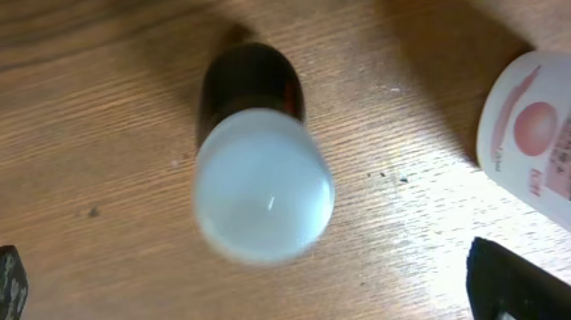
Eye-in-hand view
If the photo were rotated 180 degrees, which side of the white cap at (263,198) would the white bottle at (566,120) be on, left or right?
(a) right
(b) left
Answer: b
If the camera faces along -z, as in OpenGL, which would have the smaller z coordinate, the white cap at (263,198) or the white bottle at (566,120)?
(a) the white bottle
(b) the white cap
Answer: a
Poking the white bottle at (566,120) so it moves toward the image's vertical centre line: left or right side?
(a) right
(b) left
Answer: a
